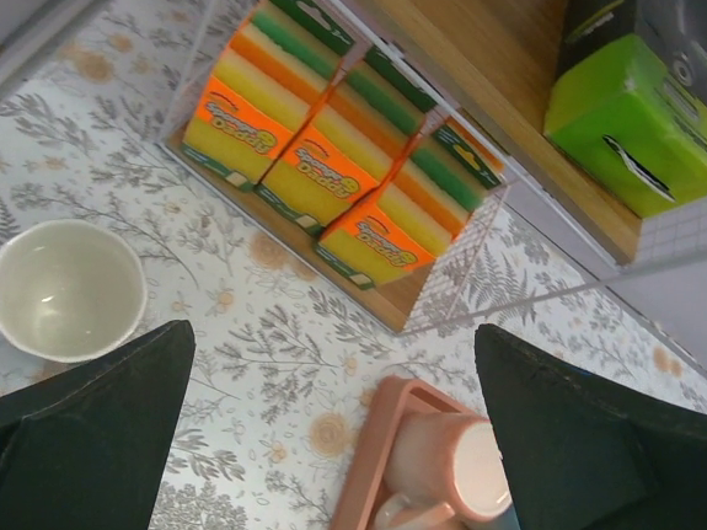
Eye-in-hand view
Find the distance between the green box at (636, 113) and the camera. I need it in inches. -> 10.2
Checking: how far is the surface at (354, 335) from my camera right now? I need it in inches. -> 19.0
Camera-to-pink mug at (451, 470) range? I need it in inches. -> 14.6
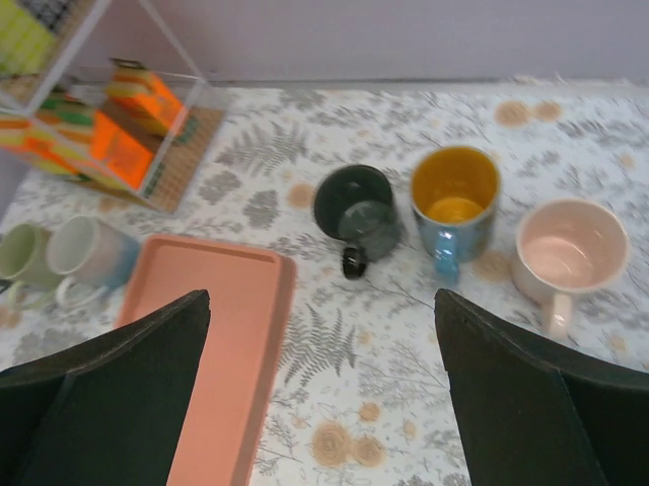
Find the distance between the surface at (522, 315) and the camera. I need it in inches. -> 16.4
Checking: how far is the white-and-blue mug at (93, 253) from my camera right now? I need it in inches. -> 20.6
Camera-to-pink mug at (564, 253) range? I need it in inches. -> 16.2
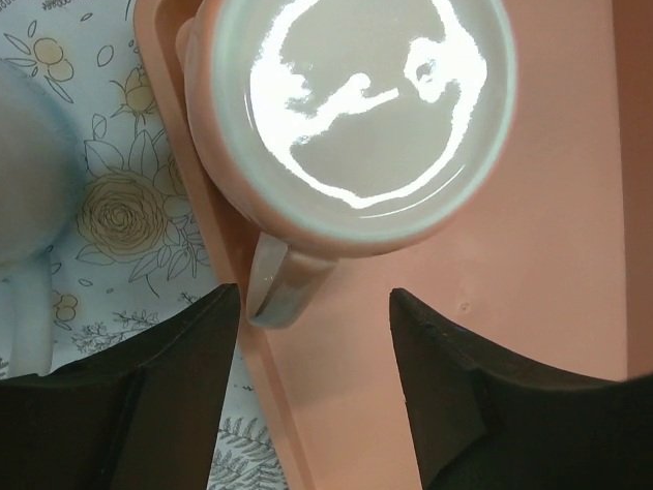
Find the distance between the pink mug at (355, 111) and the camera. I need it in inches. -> 3.5
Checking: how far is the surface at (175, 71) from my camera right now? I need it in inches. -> 5.7
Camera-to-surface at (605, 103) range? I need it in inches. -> 8.2
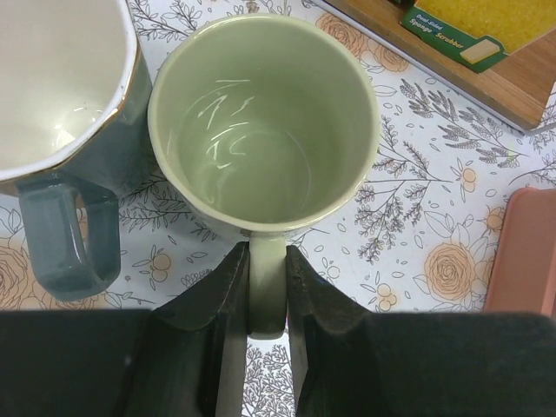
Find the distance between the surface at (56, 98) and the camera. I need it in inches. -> 7.4
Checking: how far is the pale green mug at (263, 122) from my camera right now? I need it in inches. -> 7.0
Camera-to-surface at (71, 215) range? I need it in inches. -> 4.1
